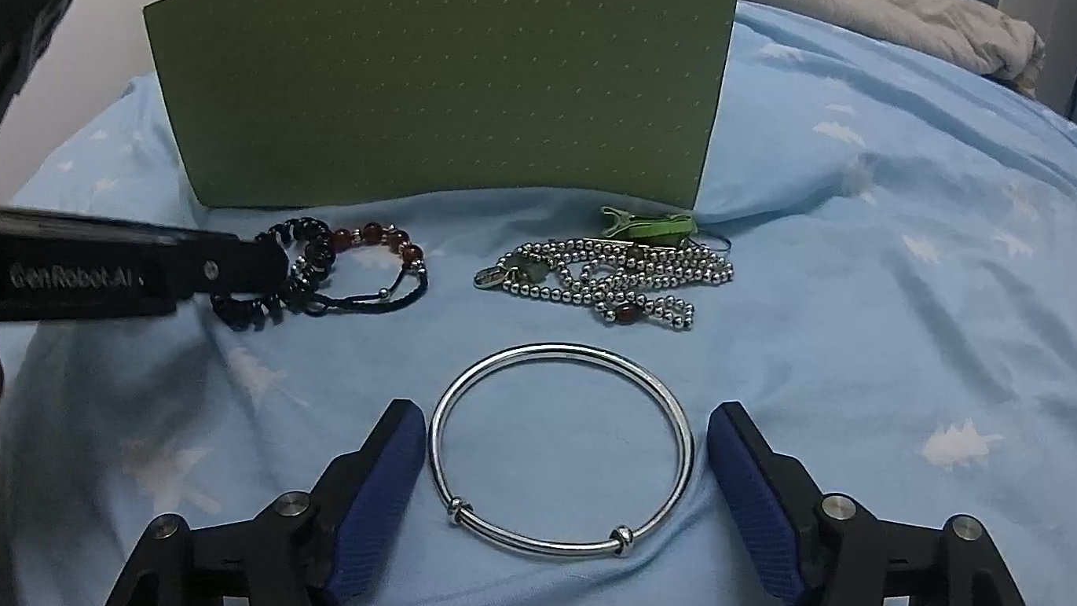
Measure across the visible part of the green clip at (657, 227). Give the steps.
True size ~ 3.3 cm
Edges: (608, 223), (696, 231)
Apparent size = sqrt((696 - 608)**2 + (231 - 223)**2) = 88 px
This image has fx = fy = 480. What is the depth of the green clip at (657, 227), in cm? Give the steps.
Depth = focal length * true size / apparent size = 480 * 3.3 / 88 = 18.0 cm
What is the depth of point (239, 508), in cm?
8.9
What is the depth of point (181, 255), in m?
0.089
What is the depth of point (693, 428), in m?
0.117
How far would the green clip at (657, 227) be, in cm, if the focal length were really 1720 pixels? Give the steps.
Depth = focal length * true size / apparent size = 1720 * 3.3 / 88 = 64.5 cm
